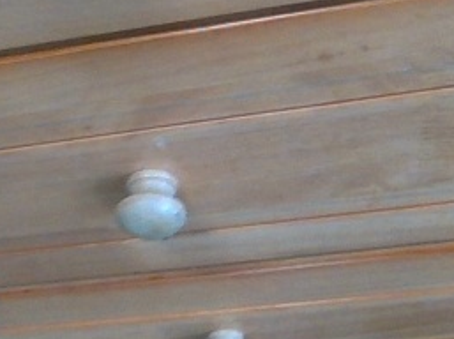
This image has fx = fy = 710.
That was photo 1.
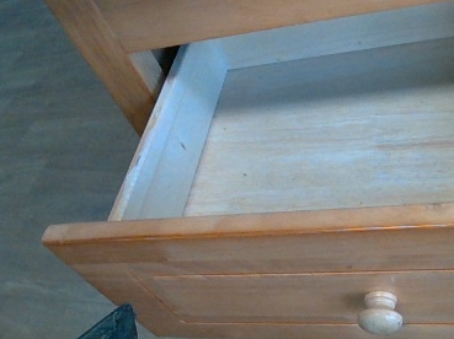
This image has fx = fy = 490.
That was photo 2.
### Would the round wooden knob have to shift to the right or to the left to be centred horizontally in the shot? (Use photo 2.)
Left

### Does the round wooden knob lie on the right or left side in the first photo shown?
Left

